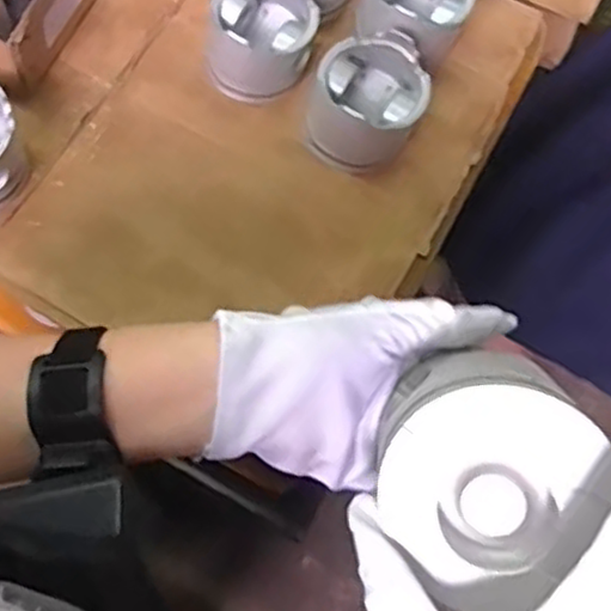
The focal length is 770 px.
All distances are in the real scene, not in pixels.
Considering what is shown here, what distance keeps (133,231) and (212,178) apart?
85 mm

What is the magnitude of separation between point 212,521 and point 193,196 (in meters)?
0.802

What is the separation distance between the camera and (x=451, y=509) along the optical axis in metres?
0.336

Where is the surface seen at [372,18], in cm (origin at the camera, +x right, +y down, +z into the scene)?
(5.7, -25.5, 67.3)

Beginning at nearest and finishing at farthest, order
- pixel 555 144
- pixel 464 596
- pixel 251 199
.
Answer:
pixel 464 596 < pixel 251 199 < pixel 555 144

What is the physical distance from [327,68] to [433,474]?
400 mm

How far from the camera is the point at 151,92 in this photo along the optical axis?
686 mm

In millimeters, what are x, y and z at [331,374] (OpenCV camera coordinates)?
(9, 28, 346)

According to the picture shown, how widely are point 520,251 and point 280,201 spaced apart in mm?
387

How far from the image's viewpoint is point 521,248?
3.140 feet

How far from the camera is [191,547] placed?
132.0 cm

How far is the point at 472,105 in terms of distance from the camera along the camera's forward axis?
2.409 feet

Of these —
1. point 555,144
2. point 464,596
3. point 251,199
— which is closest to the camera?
point 464,596

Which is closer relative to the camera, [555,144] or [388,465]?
[388,465]

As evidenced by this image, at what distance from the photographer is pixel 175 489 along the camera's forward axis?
1.296 m

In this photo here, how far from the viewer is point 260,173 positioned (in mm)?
683

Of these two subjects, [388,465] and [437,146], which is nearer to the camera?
[388,465]

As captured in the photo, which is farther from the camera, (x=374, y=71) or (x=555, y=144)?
(x=555, y=144)

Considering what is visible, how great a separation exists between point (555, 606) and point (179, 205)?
455mm

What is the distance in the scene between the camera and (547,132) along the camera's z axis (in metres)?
0.973

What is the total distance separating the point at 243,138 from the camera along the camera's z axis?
68.9cm

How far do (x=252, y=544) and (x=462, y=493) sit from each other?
41.89 inches

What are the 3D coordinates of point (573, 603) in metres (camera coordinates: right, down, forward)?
(0.086, 0.097, 0.288)
